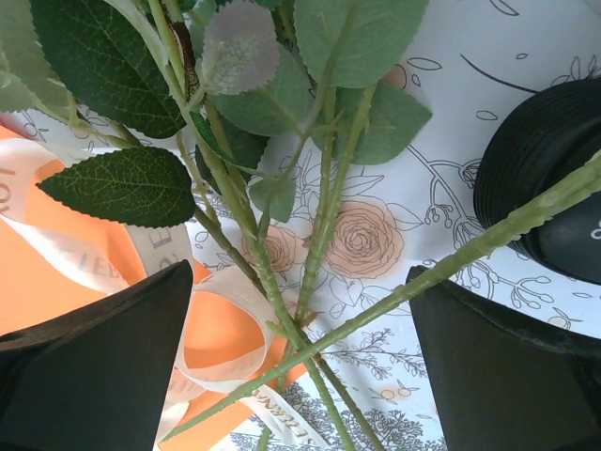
I'd like the distance from the camera to the spot at (346,380).
Estimated at 19.7 centimeters.

Is the spot at (486,244) nearer the camera than the spot at (352,141) is?
yes

How far into the scene is the spot at (465,395), counting from the camera?
The depth is 9.6 centimeters.

From the camera, how far is the spot at (541,228)?
11.0 centimeters from the camera.

How far away from the viewer does the spot at (562,415) sit?
Its depth is about 6.2 centimeters.

